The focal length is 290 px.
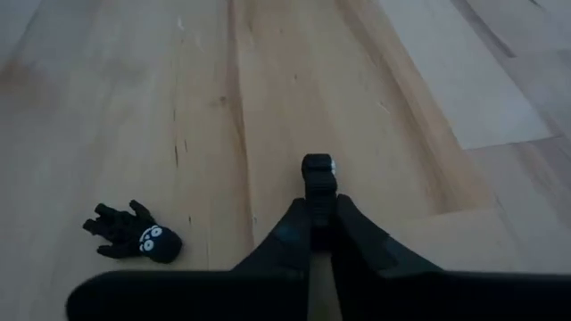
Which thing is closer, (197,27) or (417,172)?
(417,172)

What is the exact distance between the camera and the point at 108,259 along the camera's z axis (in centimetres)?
10.3

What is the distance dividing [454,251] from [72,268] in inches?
5.23

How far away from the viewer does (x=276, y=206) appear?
10.7 cm

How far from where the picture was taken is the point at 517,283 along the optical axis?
0.035 metres

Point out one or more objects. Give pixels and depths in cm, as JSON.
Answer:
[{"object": "tiny black Halloween decoration", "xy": [318, 169], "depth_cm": 10.3}]

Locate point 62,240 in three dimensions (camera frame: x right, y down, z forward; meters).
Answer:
(-0.084, 0.029, 0.107)

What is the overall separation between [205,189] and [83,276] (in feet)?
0.166

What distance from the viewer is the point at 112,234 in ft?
0.329

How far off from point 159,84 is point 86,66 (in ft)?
0.158

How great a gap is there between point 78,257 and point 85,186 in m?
0.029

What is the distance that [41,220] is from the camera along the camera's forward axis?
0.112 metres

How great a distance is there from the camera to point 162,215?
0.110 meters

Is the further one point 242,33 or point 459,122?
point 242,33

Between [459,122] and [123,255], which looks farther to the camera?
[459,122]

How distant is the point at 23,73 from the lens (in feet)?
0.518

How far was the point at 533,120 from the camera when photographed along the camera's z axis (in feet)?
0.402

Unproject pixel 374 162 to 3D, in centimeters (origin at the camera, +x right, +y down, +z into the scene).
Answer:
(3.5, 0.0, 11.7)
